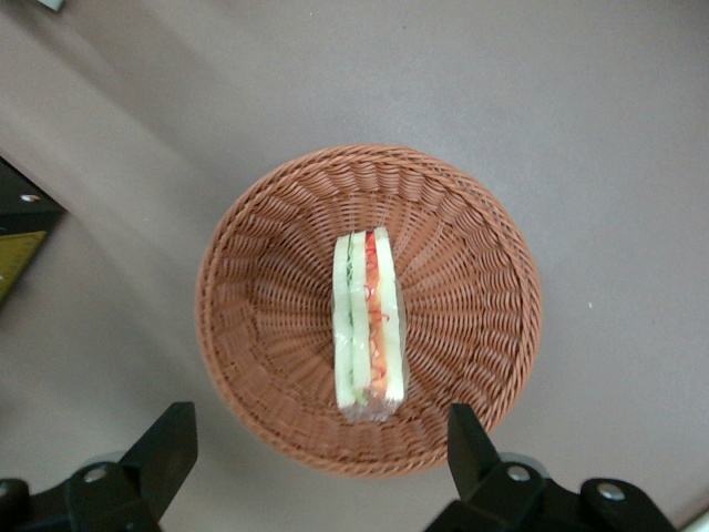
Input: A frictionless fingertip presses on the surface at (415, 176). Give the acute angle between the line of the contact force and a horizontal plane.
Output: ~28 deg
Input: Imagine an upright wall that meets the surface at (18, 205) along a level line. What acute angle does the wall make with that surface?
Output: ~0 deg
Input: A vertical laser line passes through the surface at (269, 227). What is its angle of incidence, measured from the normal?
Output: ~61 deg
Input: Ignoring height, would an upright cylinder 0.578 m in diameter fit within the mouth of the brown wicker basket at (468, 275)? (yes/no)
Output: no
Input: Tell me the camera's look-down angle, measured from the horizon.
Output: ~79 deg
